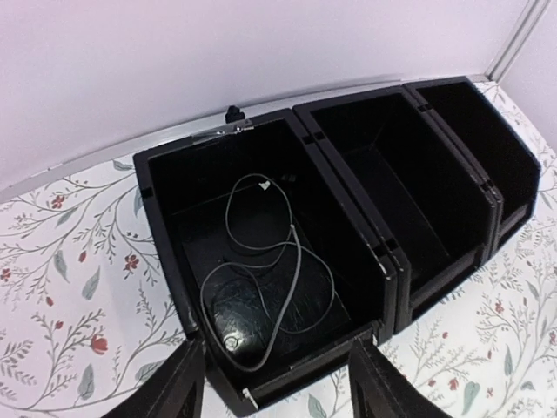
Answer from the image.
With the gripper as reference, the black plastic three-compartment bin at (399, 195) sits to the right.
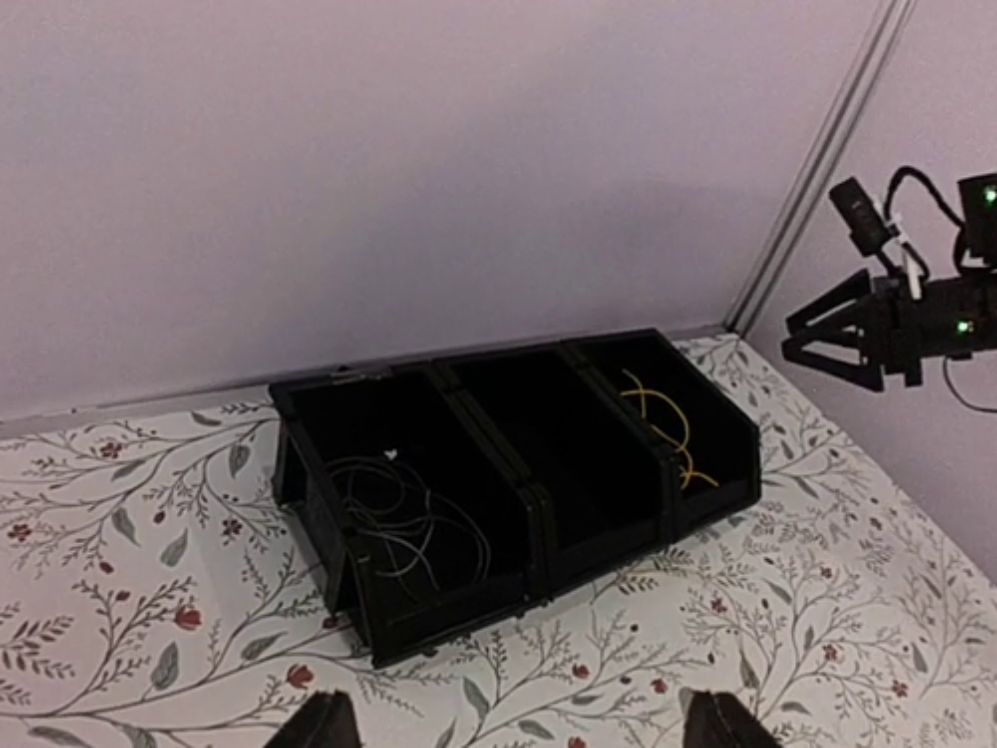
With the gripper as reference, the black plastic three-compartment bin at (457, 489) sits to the left.
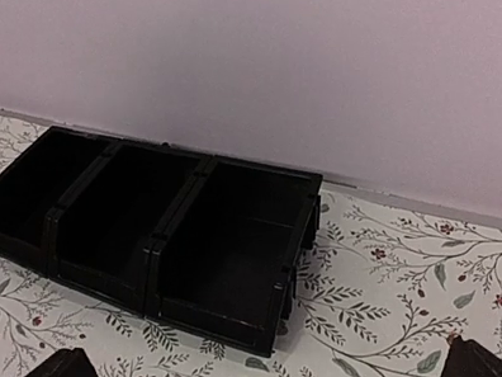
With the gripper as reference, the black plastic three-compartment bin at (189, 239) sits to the left.
